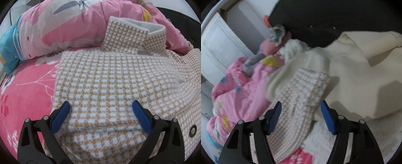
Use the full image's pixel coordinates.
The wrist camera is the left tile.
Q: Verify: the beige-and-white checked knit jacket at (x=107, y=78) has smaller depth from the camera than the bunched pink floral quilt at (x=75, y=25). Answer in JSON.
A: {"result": true}
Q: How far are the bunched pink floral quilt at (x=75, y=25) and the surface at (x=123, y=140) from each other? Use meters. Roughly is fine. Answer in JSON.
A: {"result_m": 0.28}
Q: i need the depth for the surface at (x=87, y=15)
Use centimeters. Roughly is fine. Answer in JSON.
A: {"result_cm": 16}
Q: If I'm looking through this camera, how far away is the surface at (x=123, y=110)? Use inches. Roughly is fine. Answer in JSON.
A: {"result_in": 4}
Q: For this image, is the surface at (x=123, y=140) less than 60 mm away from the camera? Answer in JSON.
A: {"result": false}
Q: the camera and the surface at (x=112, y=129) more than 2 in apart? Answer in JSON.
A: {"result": true}
